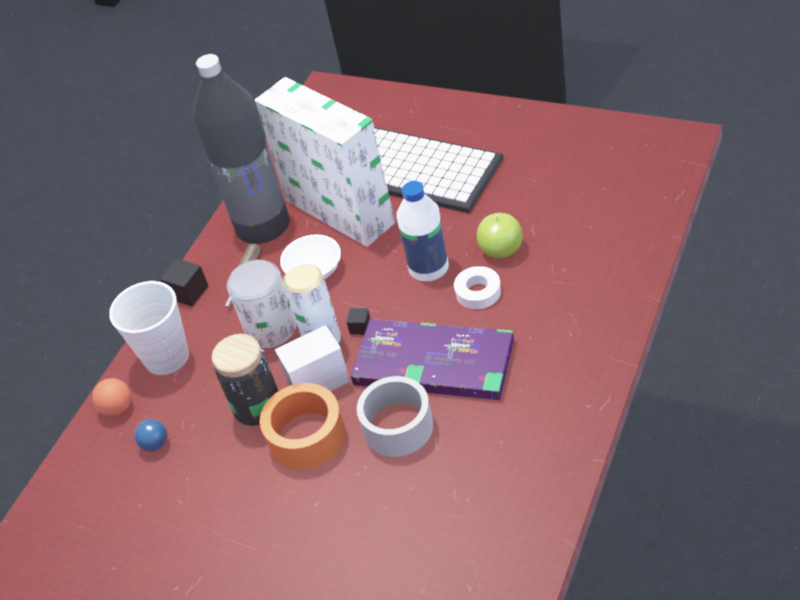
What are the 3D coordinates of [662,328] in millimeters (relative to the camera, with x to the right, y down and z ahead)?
(602, 65, 2682)

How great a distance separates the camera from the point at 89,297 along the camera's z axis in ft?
9.991

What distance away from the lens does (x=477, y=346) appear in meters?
1.560

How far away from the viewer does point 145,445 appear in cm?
152.6

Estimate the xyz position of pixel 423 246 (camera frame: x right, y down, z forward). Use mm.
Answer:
(33, -75, 1630)

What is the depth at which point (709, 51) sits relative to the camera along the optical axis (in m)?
3.324

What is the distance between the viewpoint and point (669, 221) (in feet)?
5.534

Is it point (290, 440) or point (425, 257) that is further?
point (425, 257)

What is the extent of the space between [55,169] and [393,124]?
1804 mm

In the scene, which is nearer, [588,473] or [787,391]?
[588,473]

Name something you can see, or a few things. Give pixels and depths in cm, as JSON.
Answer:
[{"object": "ball", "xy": [150, 435], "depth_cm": 152.3}, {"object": "bowl", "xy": [312, 253], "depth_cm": 174.6}]

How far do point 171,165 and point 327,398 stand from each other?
6.573 feet

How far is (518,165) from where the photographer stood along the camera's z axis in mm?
1817

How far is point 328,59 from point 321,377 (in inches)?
86.88

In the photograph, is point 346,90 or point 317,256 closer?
point 317,256

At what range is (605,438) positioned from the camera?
1.455 metres

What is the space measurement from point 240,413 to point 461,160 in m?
0.557

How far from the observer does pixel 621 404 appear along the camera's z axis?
1.486 m
